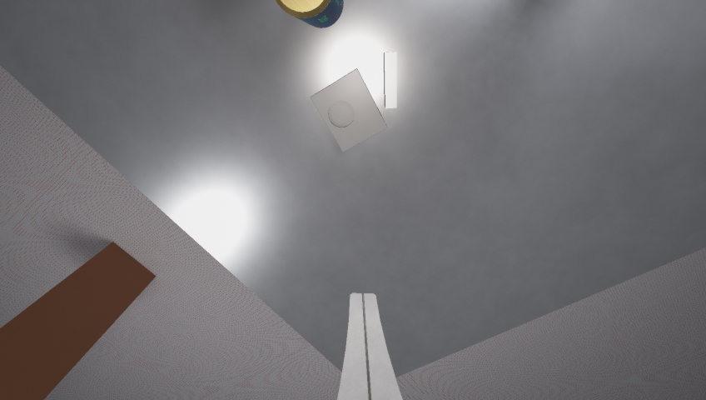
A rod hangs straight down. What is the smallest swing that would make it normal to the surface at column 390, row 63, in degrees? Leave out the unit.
0
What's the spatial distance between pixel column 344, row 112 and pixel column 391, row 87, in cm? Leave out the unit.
7.0
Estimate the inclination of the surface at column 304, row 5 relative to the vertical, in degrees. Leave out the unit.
90
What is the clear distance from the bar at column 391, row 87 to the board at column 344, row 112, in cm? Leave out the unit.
0.9
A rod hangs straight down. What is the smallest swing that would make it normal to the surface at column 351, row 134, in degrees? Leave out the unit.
0
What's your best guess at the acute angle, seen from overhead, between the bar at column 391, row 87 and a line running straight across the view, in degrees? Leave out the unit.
86
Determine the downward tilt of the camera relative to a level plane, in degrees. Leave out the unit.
64
